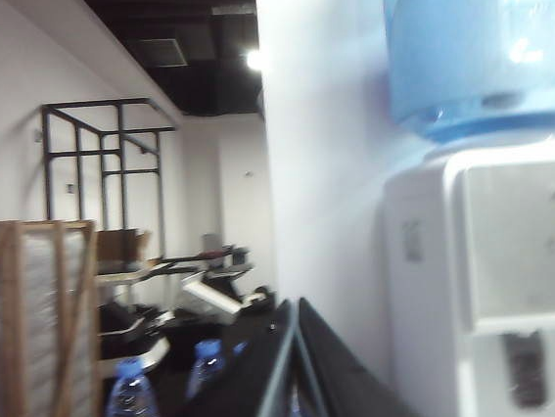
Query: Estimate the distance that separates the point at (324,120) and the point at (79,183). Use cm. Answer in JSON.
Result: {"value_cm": 352}
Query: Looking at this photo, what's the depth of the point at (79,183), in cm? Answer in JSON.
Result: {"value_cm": 374}
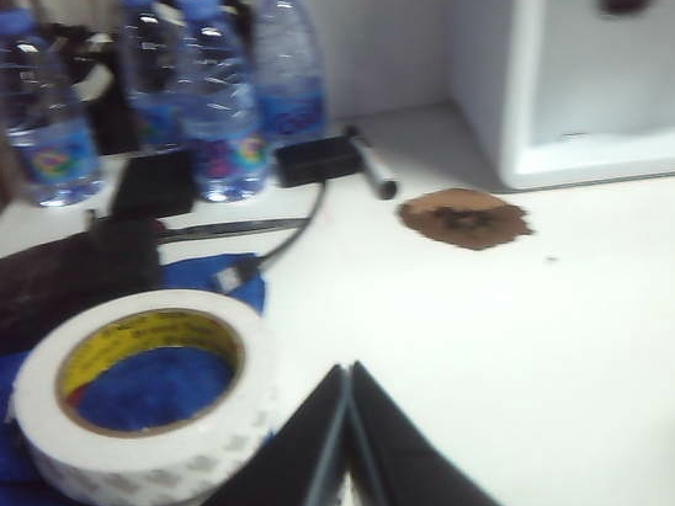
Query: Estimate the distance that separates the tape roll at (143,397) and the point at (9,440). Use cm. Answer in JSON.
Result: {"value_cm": 6}
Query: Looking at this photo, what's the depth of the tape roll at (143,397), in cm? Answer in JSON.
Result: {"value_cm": 27}
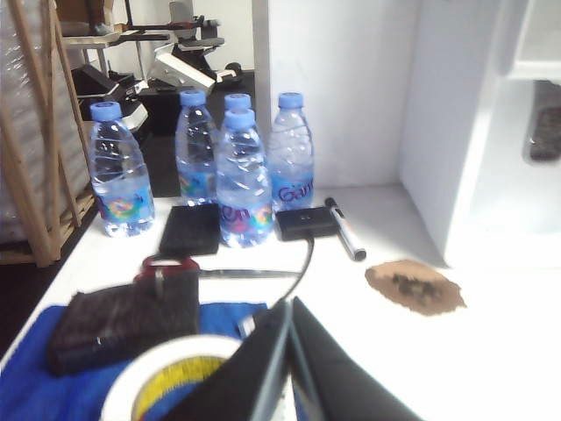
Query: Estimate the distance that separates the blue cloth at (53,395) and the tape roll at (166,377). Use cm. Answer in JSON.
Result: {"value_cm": 8}
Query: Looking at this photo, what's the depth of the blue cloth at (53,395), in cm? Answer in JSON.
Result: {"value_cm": 28}
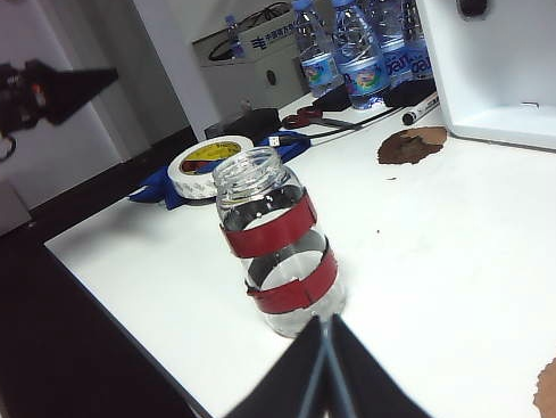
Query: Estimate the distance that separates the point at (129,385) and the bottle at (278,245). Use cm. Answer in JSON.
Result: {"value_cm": 165}
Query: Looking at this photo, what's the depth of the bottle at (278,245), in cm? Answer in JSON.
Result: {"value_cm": 31}
